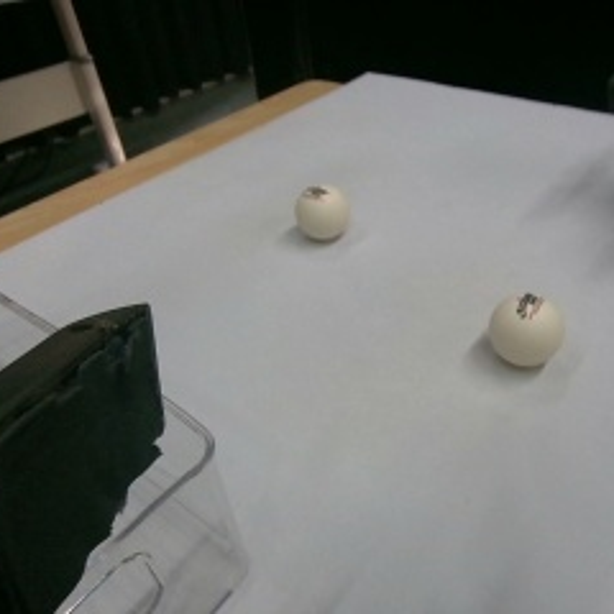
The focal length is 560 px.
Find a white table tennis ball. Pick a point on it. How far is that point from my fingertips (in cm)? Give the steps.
Where the fingertips would meet: at (428, 344), depth ≈ 11.4 cm
White table tennis ball: at (525, 331), depth ≈ 28.8 cm
Forward = object depth - fingertip depth = 28.8 - 11.4 = 17.4 cm
Right of the fingertips ≈ 6.5 cm
Down from the fingertips ≈ 0.5 cm
Straight-line distance = √(forward² + right² + down²) = √(17.4² + 6.5² + 0.5²) = 18.6 cm
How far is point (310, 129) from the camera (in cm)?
58.0
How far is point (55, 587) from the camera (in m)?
0.065
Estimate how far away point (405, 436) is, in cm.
27.8
